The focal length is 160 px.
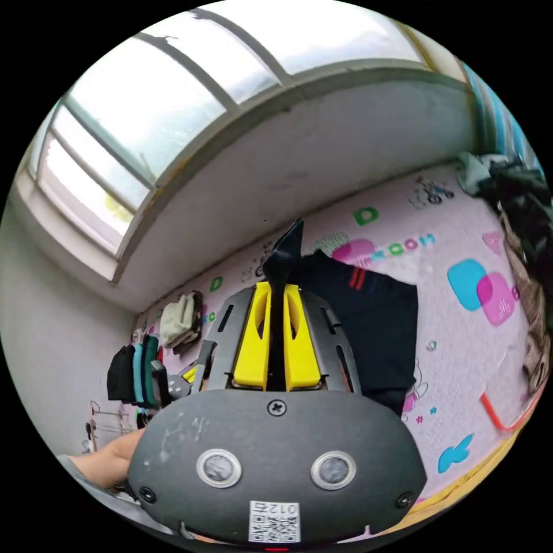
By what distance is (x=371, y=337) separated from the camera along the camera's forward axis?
1.116ft

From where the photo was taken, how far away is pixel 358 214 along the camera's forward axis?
550mm

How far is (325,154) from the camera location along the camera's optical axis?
19.18 inches

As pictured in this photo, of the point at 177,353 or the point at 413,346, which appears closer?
the point at 413,346

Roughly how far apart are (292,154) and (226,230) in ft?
1.499

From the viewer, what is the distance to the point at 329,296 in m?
0.456

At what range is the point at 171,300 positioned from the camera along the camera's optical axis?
1093 millimetres

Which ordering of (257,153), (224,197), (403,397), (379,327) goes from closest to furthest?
(403,397) → (379,327) → (257,153) → (224,197)

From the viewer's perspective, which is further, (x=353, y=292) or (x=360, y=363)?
(x=353, y=292)

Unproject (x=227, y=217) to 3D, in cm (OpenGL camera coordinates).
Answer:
(-23.0, 29.8, -69.6)

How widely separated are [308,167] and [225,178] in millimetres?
326

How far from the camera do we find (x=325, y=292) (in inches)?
18.48

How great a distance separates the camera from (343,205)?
61.5cm

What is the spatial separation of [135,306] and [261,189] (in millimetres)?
1785

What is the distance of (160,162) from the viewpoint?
59.0cm

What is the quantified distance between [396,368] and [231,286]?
0.692 meters

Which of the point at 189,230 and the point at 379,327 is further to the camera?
the point at 189,230

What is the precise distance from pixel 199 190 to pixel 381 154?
2.532 ft

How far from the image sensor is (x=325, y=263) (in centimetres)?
50.9

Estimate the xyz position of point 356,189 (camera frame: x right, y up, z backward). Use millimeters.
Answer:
(354, 416, -611)

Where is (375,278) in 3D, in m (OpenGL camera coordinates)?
(0.272, 0.010, -0.402)

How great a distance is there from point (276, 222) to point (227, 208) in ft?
0.779

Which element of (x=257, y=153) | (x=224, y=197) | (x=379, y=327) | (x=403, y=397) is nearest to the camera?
(x=403, y=397)
